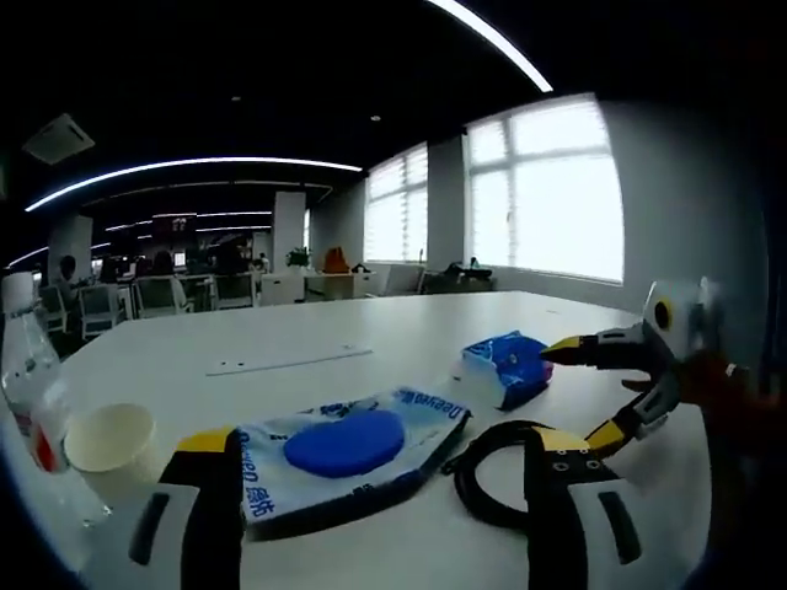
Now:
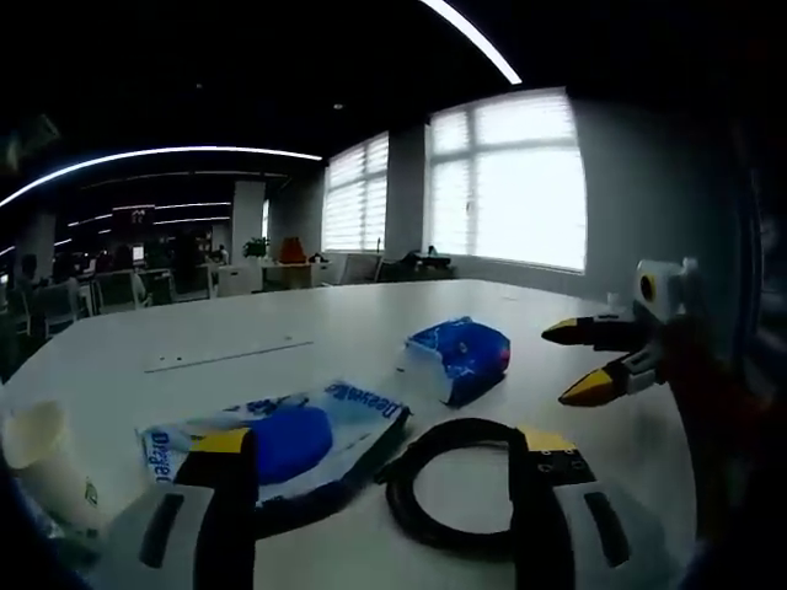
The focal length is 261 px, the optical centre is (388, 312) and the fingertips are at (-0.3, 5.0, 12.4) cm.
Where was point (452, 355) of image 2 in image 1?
[505, 365]
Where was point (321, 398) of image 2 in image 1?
[390, 402]
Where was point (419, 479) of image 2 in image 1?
[479, 471]
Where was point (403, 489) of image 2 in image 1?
[468, 478]
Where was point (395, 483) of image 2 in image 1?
[461, 473]
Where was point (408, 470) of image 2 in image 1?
[468, 463]
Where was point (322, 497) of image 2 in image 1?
[402, 484]
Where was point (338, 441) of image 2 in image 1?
[411, 439]
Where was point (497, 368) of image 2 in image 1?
[543, 377]
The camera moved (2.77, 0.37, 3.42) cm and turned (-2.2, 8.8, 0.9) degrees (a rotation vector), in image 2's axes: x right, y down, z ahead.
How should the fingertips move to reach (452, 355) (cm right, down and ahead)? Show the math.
Match in image 1: (505, 365)
Lens distortion: small
Without the rotation = (505, 365) rotated by (2.2, -8.8, -0.9) degrees = (460, 351)
Shift in x = 460 - 452 = 8 px, too small to triangulate
Depth by eye: about 28.6 cm
Right of the camera: about 7.3 cm
Down from the camera: about 4.9 cm
Offset = (right, down, depth) - fingertips = (7.3, 4.9, 28.6) - (-0.3, 5.0, 12.4) = (7.6, -0.1, 16.2) cm
Between the fingers? no
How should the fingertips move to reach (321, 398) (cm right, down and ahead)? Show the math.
Match in image 1: (390, 402)
Lens distortion: too large to triangulate
Depth by eye: about 24.1 cm
Right of the camera: about -6.6 cm
Down from the camera: about 8.5 cm
Offset = (right, down, depth) - fingertips = (-6.6, 8.5, 24.1) - (-0.3, 5.0, 12.4) = (-6.3, 3.5, 11.7) cm
Between the fingers? no
